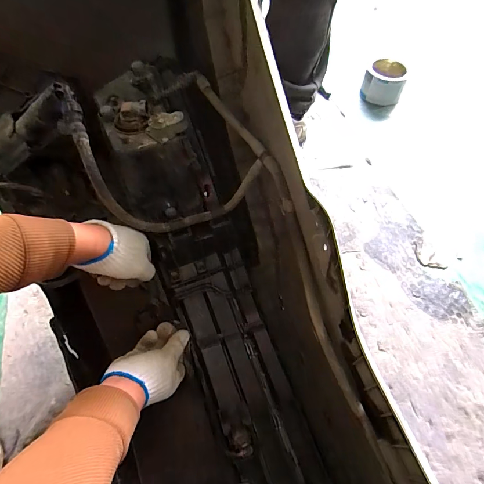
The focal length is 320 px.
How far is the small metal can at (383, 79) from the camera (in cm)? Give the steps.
Edge pixels: (384, 58), (384, 106)
Physical size ≈ 15.8 cm
Size in the image = 106 - 58 = 48 px
Depth = focal length × physical size / size in the image = 320 × 15.8 / 48 = 105.3 cm
